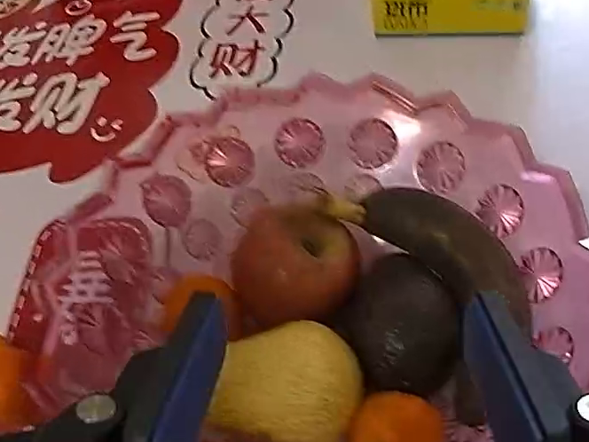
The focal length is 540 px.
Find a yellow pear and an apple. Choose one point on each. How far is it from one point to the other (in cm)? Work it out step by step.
Yellow pear: pixel (290, 385), depth ≈ 19.8 cm
Apple: pixel (295, 261), depth ≈ 25.0 cm
Difference across the image ≈ 4.0 cm
Depth difference = 25.0 − 19.8 = 5.2 cm
Distance = √(difference across the image² + depth difference²) = √(4.0² + 5.2²) = 6.6 cm
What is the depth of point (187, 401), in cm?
8.3
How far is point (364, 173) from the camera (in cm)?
31.9
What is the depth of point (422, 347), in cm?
22.7
